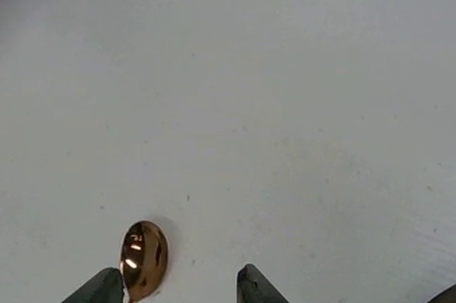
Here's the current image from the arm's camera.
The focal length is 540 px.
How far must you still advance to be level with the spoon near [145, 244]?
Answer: 133 millimeters from the fingertips.
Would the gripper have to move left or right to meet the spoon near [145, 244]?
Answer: Left!
